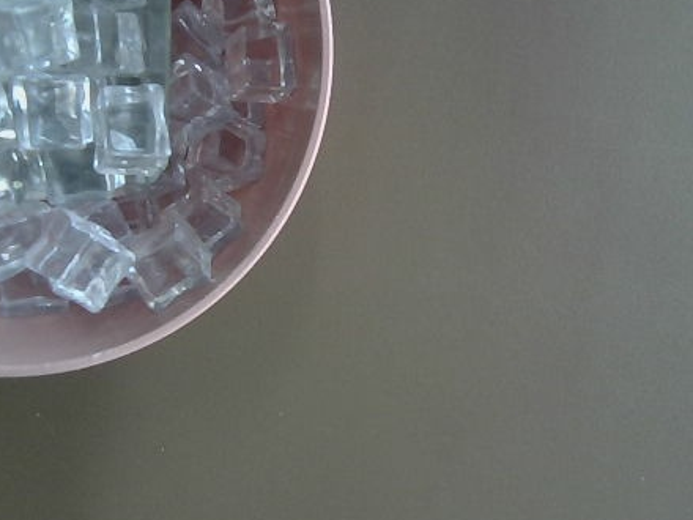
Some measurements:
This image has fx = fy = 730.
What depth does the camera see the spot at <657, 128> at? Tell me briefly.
Looks like 327mm.
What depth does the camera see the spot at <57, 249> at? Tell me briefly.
Looks like 226mm.
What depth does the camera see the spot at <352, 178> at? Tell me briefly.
Looks like 320mm.
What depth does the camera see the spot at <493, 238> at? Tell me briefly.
Looks like 328mm.
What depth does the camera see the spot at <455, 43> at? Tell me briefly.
Looks like 317mm.
